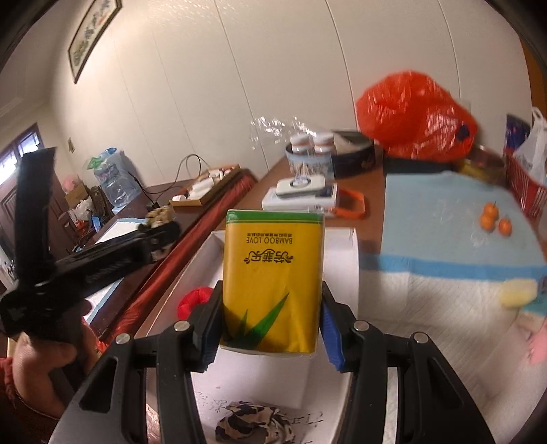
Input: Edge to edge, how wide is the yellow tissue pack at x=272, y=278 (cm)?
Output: 5
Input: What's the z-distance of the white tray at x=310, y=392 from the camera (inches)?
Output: 7
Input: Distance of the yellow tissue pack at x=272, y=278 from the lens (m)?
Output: 0.10
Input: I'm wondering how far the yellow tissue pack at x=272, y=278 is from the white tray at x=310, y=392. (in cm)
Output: 17
